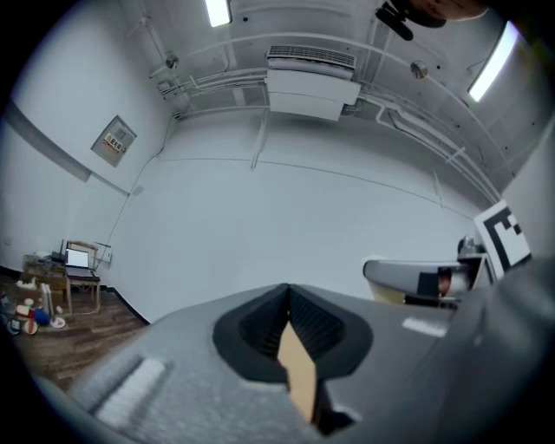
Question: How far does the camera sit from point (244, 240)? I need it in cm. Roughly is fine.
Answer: ~105cm

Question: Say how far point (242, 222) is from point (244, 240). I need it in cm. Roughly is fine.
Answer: ~16cm

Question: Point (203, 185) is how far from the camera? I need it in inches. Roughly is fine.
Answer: ~48in

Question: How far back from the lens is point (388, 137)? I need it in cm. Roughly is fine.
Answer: ~144cm

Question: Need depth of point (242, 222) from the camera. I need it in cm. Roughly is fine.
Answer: ~109cm

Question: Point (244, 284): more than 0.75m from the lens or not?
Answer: Yes

